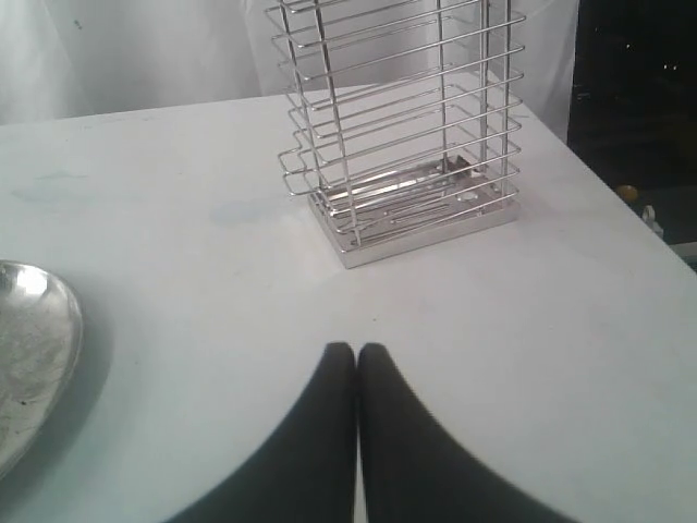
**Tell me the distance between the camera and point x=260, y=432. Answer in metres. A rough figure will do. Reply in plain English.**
That's 0.31 m.

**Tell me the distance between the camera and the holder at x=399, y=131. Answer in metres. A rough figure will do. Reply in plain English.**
That's 0.63 m.

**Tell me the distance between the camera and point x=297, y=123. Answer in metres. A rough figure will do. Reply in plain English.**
That's 0.67 m.

